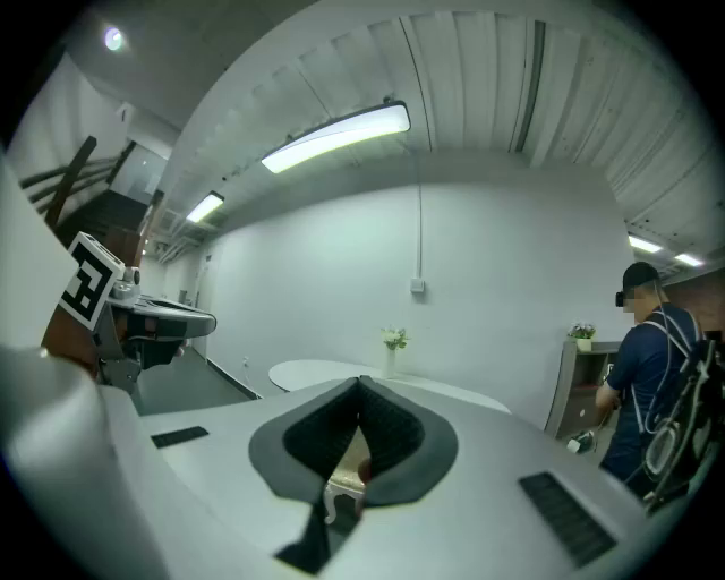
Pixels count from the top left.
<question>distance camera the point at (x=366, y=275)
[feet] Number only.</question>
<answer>4.0</answer>
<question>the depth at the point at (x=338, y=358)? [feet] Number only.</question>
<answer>4.0</answer>
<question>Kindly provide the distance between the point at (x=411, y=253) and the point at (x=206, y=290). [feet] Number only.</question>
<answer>11.4</answer>
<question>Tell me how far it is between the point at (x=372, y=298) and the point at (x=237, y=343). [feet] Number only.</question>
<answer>6.1</answer>
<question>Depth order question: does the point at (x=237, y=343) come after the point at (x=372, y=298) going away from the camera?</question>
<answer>yes</answer>
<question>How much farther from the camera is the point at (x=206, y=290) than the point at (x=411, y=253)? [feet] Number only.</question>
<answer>4.6</answer>
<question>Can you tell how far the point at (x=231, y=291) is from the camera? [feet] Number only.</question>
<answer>6.7</answer>
